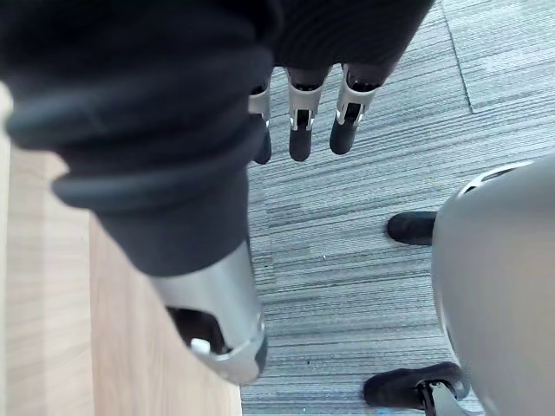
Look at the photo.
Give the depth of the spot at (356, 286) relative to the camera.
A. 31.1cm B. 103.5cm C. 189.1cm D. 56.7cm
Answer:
D
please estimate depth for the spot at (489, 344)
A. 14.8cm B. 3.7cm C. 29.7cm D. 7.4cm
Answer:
A
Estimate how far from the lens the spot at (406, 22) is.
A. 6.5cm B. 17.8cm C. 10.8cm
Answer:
A
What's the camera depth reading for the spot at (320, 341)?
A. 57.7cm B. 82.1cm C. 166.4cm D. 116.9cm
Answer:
A
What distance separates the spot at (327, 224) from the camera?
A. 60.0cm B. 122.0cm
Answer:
A
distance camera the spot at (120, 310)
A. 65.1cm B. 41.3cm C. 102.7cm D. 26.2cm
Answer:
A
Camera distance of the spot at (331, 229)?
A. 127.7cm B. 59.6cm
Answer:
B
